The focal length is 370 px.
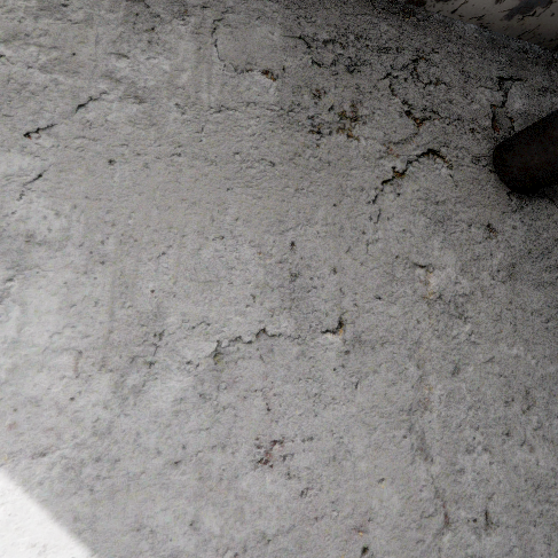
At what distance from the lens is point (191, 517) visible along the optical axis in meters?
2.21

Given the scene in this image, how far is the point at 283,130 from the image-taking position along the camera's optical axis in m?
2.96

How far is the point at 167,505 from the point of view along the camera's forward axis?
2.17 meters

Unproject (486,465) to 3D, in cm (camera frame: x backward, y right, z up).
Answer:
(-301, 153, -138)

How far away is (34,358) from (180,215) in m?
1.25

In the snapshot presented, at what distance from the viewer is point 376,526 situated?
2.61 m

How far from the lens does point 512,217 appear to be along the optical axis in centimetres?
368

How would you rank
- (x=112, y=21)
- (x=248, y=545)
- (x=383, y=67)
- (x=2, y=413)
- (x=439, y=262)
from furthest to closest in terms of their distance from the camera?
(x=383, y=67) > (x=439, y=262) > (x=112, y=21) > (x=248, y=545) > (x=2, y=413)

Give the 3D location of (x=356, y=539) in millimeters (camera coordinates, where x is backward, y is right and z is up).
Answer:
(-2546, 484, -1662)

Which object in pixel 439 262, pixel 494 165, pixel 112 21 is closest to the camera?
pixel 112 21

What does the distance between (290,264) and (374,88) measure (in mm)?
1964

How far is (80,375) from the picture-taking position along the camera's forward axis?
212 centimetres

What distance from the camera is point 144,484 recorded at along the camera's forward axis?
7.05 feet

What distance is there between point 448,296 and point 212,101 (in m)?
2.51

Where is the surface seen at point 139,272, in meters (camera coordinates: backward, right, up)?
(-2.34, -0.93, 0.05)

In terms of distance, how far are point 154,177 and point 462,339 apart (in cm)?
274

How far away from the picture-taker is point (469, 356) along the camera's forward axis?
3.16m

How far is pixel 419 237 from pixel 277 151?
142 cm

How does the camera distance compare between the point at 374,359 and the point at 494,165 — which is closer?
the point at 374,359

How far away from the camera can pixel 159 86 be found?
2637mm

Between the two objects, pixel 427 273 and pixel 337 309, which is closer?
pixel 337 309

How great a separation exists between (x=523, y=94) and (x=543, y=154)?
1306 mm

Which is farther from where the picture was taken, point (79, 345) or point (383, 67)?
point (383, 67)
